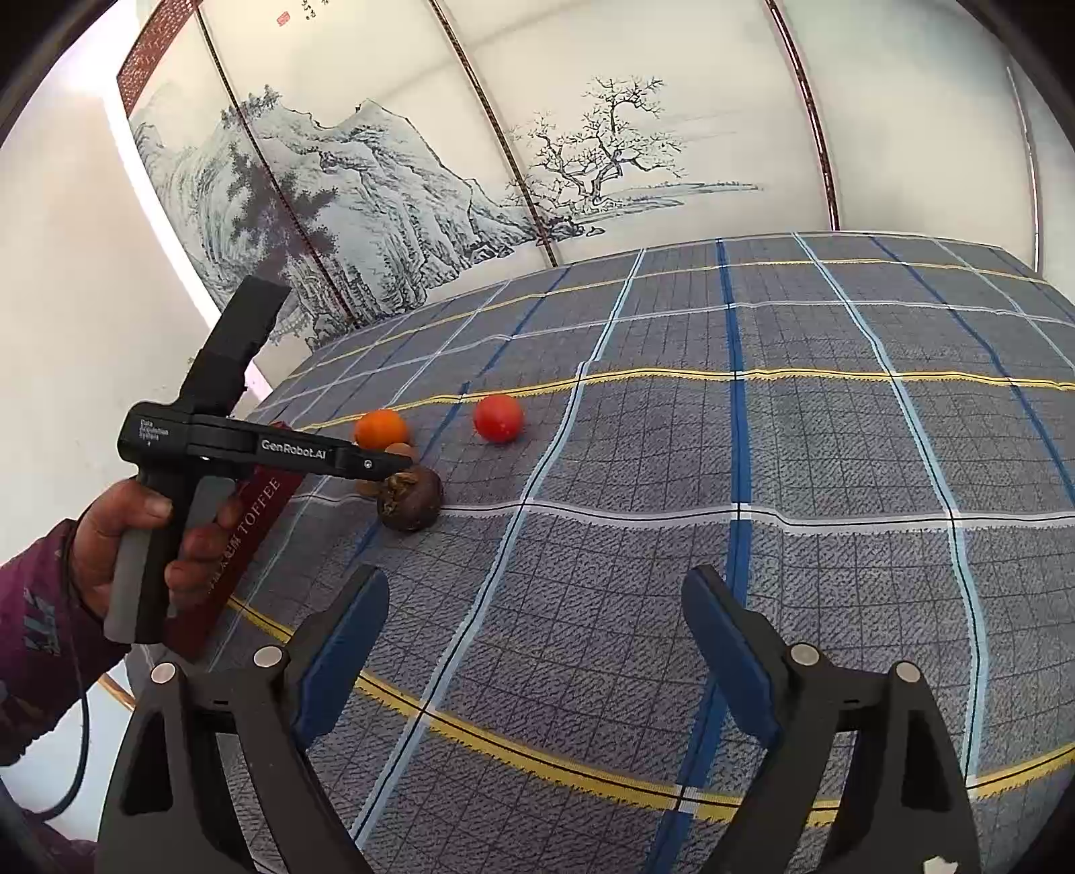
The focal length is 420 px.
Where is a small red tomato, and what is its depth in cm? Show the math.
Position in the image: (498, 414)
Endpoints: (473, 418), (523, 418)
Apparent span = 523 - 473 = 50 px
True span: about 3.1 cm
Distance from the camera = focal length * true span / apparent span = 420 * 3.1 / 50 = 26.0 cm
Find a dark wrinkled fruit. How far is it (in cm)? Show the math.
Position in the image: (412, 496)
Endpoints: (398, 473), (423, 528)
Apparent span = sqrt((423 - 398)^2 + (528 - 473)^2) = 60 px
True span: about 3.4 cm
Distance from the camera = focal length * true span / apparent span = 420 * 3.4 / 60 = 23.8 cm
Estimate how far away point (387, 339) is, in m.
0.608
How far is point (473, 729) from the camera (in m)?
0.130
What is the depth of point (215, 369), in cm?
15.3
